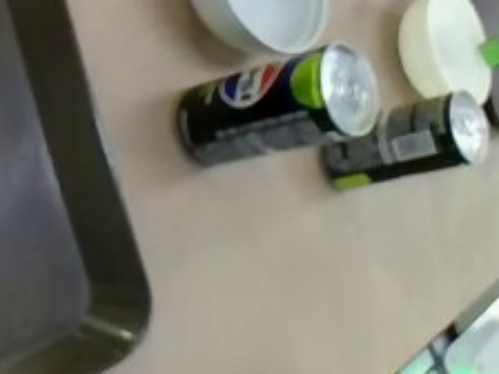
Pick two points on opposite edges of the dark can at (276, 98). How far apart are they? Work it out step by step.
Physical size ≈ 5.1 cm
Edge pixels: (269, 62), (286, 147)
Size in the image = √((286 − 269)² + (147 − 62)²) = 87 px
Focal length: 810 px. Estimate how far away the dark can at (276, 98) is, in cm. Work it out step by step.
Distance = focal length × physical size / size in the image = 810 × 5.1 / 87 = 47.5 cm
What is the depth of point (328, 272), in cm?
65.2
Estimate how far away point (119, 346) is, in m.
0.42
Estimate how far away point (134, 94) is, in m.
0.51
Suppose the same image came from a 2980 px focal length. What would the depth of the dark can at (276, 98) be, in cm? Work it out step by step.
Distance = focal length × physical size / size in the image = 2980 × 5.1 / 87 = 174.7 cm
